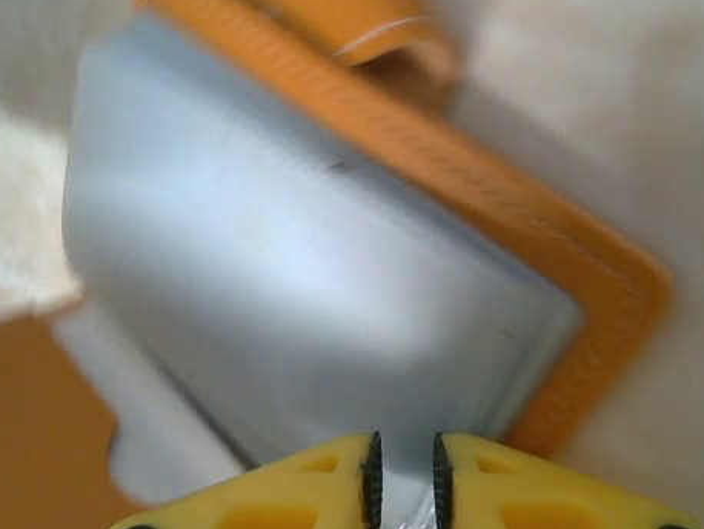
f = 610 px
Say whether pixel <202, 348> is located less than 78 millimetres from the camera that shot this.

No.

What is the distance between the camera and pixel <272, 452>? Answer in mm.

115 millimetres.

Of pixel <154, 143> and pixel <500, 205>, which one is farther from the camera?

Pixel <154, 143>.

Can you tell how far pixel <202, 29> is from the camera? Answer in mm.

100 millimetres.

What depth would a depth sensor at the camera report for pixel <475, 105>? Answer in mm.

85 millimetres.

Length of the straight line joining pixel <272, 452> and pixel <202, 348>? Answer in mm.

23 millimetres.

